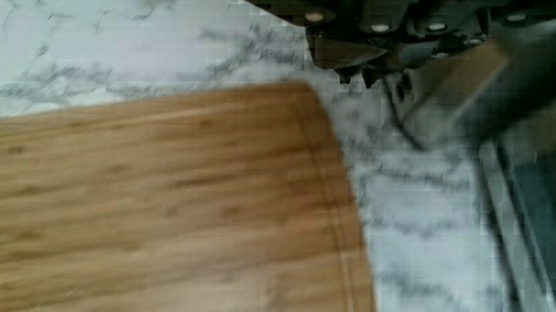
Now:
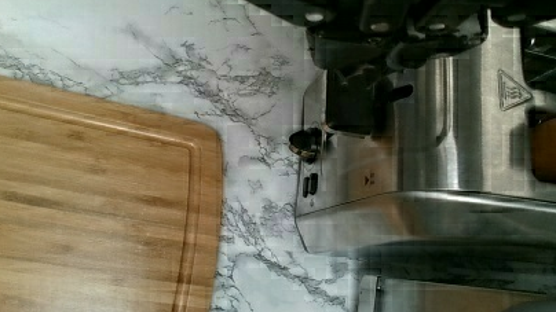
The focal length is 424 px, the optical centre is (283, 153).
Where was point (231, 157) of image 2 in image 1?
[325, 98]
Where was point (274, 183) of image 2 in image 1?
[370, 108]
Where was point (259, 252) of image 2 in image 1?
[380, 167]
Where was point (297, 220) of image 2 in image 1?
[402, 126]
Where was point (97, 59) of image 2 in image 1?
[192, 65]
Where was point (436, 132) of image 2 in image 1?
out of view
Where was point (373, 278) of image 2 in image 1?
[491, 144]
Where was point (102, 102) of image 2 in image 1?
[210, 94]
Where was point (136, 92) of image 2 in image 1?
[232, 78]
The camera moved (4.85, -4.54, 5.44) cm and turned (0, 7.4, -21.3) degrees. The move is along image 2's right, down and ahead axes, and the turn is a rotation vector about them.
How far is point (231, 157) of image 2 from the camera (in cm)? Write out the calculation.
Same point in image 1: (325, 98)
Lens distortion: small
Corrected for the turn = (325, 98) rotated by (0, -7.4, 21.3) degrees = (288, 107)
Disparity in x = 288 − 231 = 57 px
Pixels from centre = 288 − 283 = 5 px
Depth = (focal length × move right − pixels from centre × move ahead) / disparity = (424 × 4.85 − 5 × 5.44) / 57 = (2056.4 − 27.2) / 57 = 2029.2 / 57 = 35.6 cm
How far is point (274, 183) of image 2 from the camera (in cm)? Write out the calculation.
Same point in image 1: (370, 108)
Lens distortion: small
Corrected for the turn = (370, 108) rotated by (0, -7.4, 21.3) degrees = (325, 133)
Disparity in x = 325 − 274 = 51 px
Pixels from centre = 325 − 283 = 42 px
Depth = (focal length × move right − pixels from centre × move ahead) / disparity = (424 × 4.85 − 42 × 5.44) / 51 = (2056.4 − 228.48) / 51 = 1827.92 / 51 = 35.8 cm
